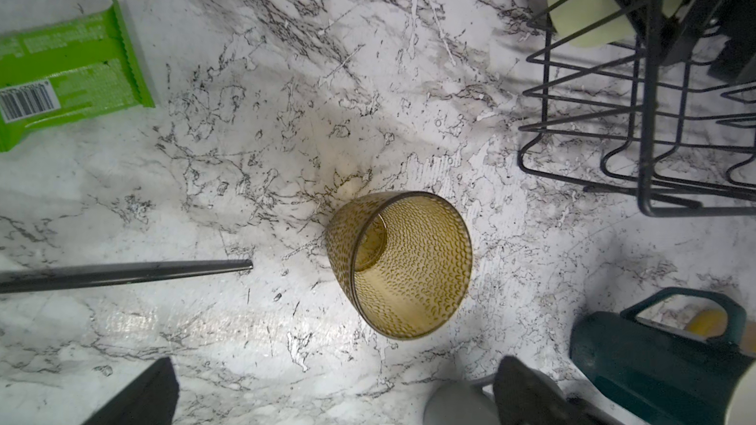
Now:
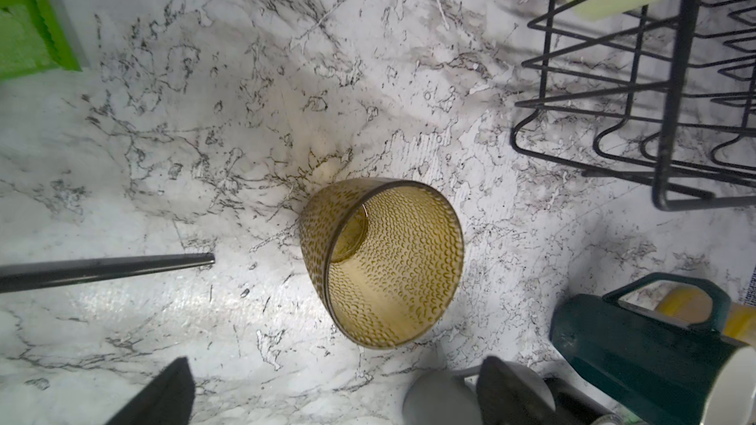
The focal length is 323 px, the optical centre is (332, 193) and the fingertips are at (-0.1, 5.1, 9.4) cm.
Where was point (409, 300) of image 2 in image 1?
[425, 301]
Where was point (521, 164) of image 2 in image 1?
[530, 184]
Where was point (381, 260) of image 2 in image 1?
[400, 268]
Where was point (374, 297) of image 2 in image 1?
[394, 300]
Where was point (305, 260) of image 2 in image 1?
[333, 264]
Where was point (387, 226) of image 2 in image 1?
[404, 238]
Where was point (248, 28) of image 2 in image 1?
[284, 70]
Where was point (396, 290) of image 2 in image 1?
[413, 294]
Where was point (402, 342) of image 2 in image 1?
[419, 335]
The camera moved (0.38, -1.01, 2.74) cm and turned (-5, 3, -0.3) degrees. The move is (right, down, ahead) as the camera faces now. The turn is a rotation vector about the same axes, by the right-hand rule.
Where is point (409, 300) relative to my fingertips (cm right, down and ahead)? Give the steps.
Match in image 1: (425, 301)
Lens distortion: small
Corrected for the turn = (425, 301) rotated by (5, -3, 0.3) degrees = (404, 270)
Disparity in y = 270 - 300 = -30 px
Pixels from centre = 270 - 193 = 77 px
Depth = (focal length * move down - pixels from centre * move ahead) / disparity = (323 * (-1.01) - 77 * 2.74) / (-30) = (-326.23 - 210.98) / (-30) = -537.21 / (-30) = 17.9 cm
Right of the camera ~ 4.3 cm
Down from the camera ~ 5.6 cm
Offset = (right, down, depth) - fingertips = (4.3, 5.6, 17.9) - (-0.1, 5.1, 9.4) = (4.4, 0.5, 8.5) cm
Is that point where the fingertips would close? no
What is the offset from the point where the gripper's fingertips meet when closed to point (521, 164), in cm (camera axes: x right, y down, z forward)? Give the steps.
Match in image 1: (530, 184)
Lens distortion: small, but non-square pixels can throw off triangulation
Estimated depth ~ 27.4 cm
Right of the camera ~ 16.1 cm
Down from the camera ~ -2.3 cm
Offset = (right, down, depth) - fingertips = (16.1, -2.3, 27.4) - (-0.1, 5.1, 9.4) = (16.2, -7.4, 18.0) cm
Is that point where the fingertips would close? no
